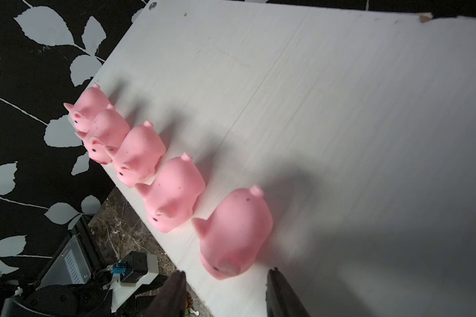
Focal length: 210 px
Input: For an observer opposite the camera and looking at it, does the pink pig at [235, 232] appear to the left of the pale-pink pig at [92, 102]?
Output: yes
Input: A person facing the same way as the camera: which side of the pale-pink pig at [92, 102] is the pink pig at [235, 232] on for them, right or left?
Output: right
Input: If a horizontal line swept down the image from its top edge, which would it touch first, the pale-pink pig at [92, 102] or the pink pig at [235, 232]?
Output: the pale-pink pig
